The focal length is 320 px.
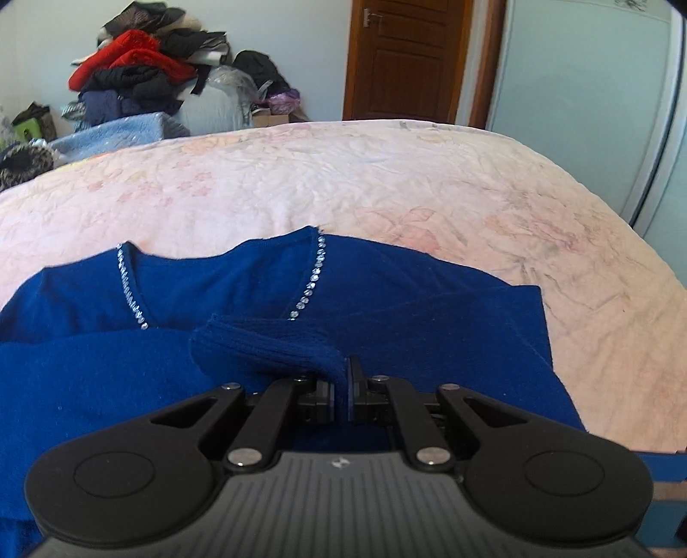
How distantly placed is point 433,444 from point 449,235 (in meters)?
0.258

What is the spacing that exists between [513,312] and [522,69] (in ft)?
3.888

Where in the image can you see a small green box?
(32, 127)

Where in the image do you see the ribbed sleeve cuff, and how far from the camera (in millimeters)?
[275,348], 114 millimeters

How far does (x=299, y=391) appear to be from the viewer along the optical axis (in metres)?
0.097

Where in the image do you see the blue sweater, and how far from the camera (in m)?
[387,301], 0.218 m

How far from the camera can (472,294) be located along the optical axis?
219 millimetres

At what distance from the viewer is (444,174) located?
0.398m

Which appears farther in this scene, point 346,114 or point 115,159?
point 346,114

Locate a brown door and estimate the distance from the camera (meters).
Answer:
[408,60], 1.852 meters

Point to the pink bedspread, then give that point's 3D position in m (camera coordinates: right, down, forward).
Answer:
[344, 185], at (0.005, -0.113, 0.353)

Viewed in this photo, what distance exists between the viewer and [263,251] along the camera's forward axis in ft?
0.798

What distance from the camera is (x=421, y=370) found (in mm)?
172

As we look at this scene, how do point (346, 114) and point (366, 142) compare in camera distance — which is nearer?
point (366, 142)

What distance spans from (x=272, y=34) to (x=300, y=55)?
252 mm

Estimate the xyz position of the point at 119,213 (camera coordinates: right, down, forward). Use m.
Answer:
(-0.248, -0.080, 0.293)

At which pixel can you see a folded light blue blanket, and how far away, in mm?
(125, 129), 603 mm

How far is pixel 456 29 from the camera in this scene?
1.696 m

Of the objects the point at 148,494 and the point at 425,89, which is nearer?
the point at 148,494

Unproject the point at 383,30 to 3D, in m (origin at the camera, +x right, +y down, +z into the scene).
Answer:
(0.302, -1.742, 1.670)

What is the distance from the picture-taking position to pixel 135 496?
0.041 m

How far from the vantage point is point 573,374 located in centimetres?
17.9

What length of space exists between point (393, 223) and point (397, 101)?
2218 mm
